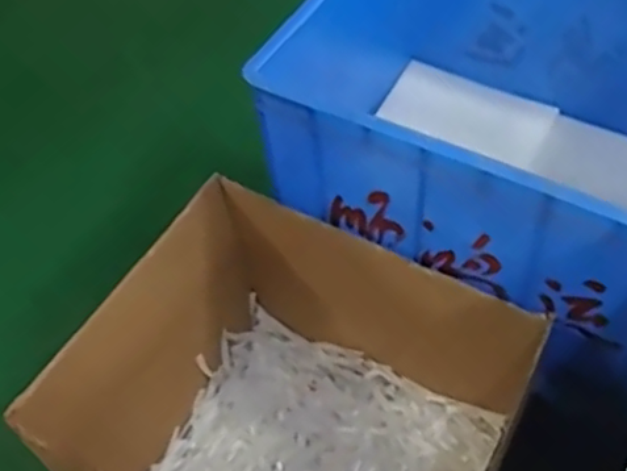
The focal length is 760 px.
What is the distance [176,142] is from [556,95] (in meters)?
0.95

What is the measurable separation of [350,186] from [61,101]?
995mm

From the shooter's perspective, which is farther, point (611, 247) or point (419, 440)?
point (419, 440)

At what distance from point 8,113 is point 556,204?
1.25 metres

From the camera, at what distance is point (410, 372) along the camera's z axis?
1049 mm

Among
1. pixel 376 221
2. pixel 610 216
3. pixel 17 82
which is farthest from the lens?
pixel 17 82

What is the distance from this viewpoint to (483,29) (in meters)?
1.02

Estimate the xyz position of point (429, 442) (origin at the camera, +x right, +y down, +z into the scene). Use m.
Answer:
(0.162, 0.289, 1.064)

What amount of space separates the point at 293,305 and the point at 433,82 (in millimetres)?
855

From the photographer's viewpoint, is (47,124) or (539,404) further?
(47,124)

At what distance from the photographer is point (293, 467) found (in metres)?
1.08

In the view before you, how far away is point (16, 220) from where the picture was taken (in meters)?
1.63

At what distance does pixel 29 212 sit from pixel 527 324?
1134mm

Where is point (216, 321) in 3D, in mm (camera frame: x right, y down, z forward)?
(-130, 116, 1044)

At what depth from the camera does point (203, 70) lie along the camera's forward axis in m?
1.71

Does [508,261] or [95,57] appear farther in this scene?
[95,57]

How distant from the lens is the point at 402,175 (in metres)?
0.75

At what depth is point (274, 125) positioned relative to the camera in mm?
787

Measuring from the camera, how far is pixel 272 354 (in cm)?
116.7

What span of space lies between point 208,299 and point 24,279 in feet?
2.69

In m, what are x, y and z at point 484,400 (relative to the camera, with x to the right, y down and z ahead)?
(0.231, 0.222, 1.020)

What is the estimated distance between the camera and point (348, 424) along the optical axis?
1.08 metres

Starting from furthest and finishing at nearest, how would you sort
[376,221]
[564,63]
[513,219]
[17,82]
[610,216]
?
[17,82] > [564,63] > [376,221] > [513,219] > [610,216]
